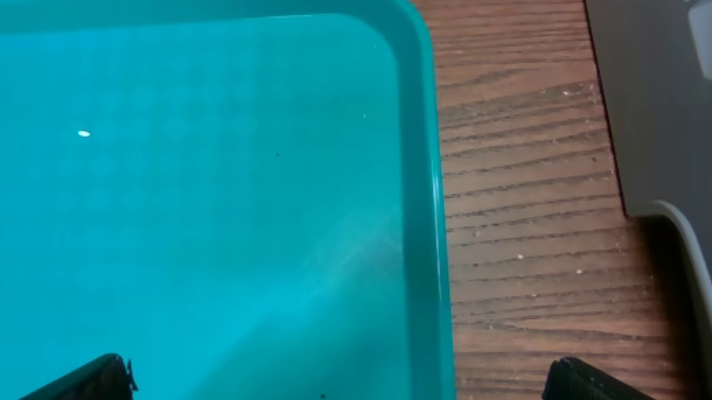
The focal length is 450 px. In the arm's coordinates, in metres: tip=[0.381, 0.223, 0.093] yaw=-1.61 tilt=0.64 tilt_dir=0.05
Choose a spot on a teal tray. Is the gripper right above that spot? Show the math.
Teal tray: at (172, 172)
Where the gripper would land: (352, 345)
Error right in the image ~ -0.087 m
Error up in the image ~ 0.080 m
Image right, in the arm's axes = (cos(yaw), sin(yaw)) = (cos(-1.61), sin(-1.61)) = (-0.039, -0.999)
Image up, in the arm's axes = (-sin(yaw), cos(yaw)) = (0.999, -0.039)
Move = error right * image right + error up * image up = -0.087 * (-0.039, -0.999) + 0.080 * (0.999, -0.039) = (0.083, 0.084) m
Target = tip + move = (0.381, 0.223) + (0.083, 0.084) = (0.464, 0.307) m
Distance to move = sqrt(0.083**2 + 0.084**2) = 0.118 m
Lined up (within 0.02 m)? 0.118 >= 0.02, so no
